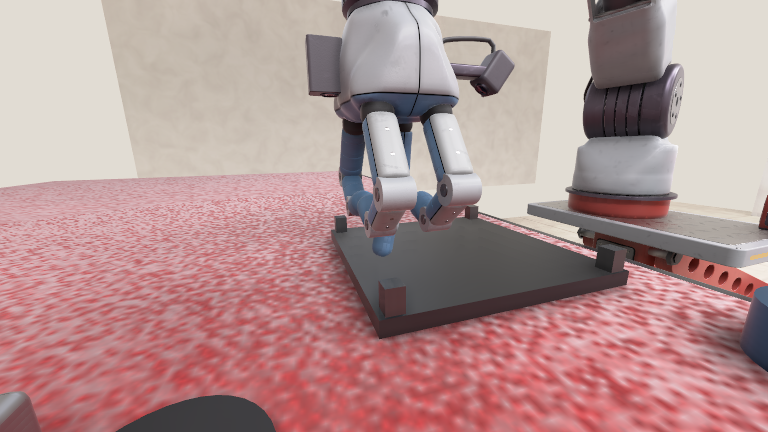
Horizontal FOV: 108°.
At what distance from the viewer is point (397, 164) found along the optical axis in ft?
0.458

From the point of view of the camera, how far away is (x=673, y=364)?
169mm

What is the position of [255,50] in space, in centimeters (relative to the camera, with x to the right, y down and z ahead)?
(-251.5, -323.9, 557.1)

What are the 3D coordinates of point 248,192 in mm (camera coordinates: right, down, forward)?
(-437, -76, 918)

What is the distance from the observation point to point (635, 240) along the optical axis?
46.3cm

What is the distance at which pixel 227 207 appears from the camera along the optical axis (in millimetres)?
672

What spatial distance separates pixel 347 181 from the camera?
0.236 metres

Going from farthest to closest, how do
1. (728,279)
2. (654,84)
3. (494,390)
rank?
(728,279)
(654,84)
(494,390)

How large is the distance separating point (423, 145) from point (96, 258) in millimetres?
7075

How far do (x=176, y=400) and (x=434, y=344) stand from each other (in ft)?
0.486

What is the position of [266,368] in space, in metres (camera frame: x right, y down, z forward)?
(-0.070, 0.091, 0.170)

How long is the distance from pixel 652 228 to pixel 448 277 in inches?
16.55

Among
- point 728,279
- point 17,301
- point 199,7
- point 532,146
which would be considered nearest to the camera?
point 17,301

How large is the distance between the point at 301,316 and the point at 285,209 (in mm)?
454

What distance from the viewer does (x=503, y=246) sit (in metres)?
0.331

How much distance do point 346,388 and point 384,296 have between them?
0.189ft

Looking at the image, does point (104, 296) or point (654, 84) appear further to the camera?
point (654, 84)

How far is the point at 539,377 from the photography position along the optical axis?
16.0 cm

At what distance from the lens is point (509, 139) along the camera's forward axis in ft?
25.588

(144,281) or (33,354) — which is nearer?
(33,354)

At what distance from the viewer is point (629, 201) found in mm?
508

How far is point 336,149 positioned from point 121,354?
21.386ft

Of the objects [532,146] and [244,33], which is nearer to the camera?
[244,33]
